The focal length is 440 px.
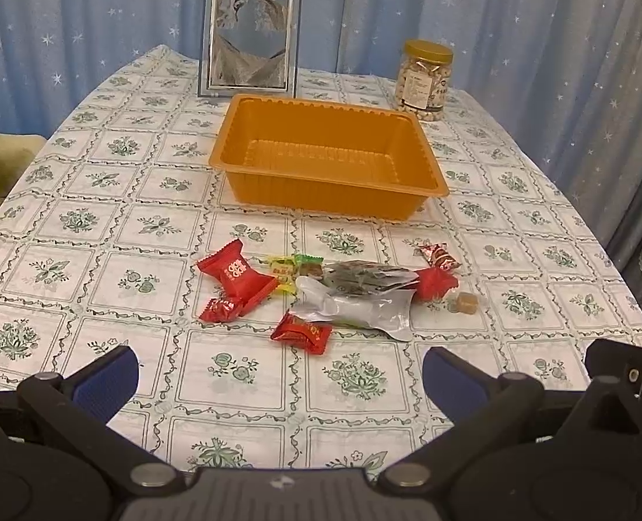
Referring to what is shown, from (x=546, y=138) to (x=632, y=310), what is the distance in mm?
793

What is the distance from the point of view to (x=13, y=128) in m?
1.02

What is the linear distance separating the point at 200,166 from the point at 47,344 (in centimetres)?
32.7

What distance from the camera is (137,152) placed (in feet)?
1.87

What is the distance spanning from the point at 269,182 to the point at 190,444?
298mm

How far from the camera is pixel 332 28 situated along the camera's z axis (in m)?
0.90

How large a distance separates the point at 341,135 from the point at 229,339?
385mm

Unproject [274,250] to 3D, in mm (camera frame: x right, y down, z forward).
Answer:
(-50, -11, 463)

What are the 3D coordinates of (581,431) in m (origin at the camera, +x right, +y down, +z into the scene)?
(0.051, 0.033, 0.068)

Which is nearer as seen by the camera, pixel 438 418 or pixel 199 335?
pixel 438 418

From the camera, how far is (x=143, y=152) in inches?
22.54

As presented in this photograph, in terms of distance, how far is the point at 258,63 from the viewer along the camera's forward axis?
0.71 m

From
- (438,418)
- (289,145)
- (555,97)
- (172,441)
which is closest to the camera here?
(172,441)

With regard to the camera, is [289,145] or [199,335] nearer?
[199,335]

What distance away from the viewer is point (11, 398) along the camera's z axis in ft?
0.25

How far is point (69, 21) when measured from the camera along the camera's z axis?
82.8 cm

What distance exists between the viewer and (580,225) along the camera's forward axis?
598mm

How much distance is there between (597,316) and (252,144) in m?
0.53

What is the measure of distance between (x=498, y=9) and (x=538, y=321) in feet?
2.95

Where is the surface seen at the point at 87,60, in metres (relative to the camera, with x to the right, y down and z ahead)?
(-0.592, -0.515, 0.915)

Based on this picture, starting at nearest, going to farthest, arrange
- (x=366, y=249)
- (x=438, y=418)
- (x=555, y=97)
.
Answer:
(x=438, y=418)
(x=366, y=249)
(x=555, y=97)

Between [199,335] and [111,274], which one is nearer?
[199,335]

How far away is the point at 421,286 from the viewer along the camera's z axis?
0.39 m
